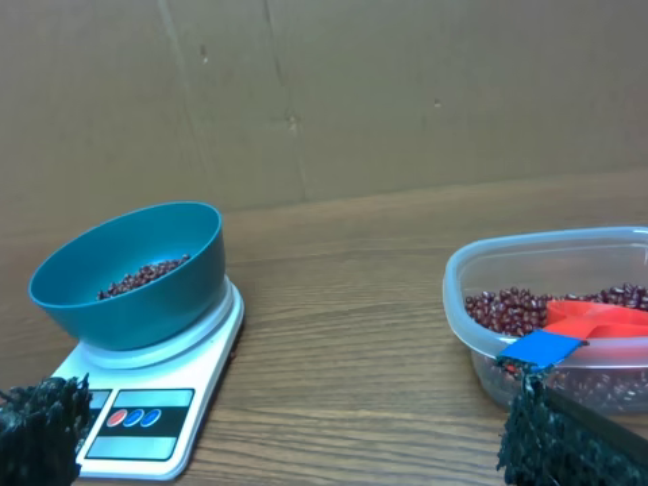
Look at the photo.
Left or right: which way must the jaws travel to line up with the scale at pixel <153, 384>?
Left, that's it.

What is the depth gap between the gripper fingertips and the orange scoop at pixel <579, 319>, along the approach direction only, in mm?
I'd say 143 mm.

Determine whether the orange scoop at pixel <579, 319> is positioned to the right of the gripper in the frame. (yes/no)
Yes

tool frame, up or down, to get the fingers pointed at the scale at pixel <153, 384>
For pointing at the scale at pixel <153, 384>, the required vertical shift in the gripper's own frame is down.

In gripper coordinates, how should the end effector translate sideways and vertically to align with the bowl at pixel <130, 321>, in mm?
The sideways and vertical offset from the gripper's axis to the bowl at pixel <130, 321> is 129 mm to the left and 118 mm down.

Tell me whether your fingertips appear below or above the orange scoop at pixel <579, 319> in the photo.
In the photo, the fingertips are below the orange scoop at pixel <579, 319>.

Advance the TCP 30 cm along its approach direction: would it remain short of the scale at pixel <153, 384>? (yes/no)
No

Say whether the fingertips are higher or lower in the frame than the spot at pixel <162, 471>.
In the frame, the fingertips appear higher than the spot at pixel <162, 471>.

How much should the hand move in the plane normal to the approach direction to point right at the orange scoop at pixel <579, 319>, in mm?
Move the gripper 163 mm to the right and 77 mm down.

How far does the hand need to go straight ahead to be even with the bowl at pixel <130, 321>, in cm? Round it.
20 cm forward.

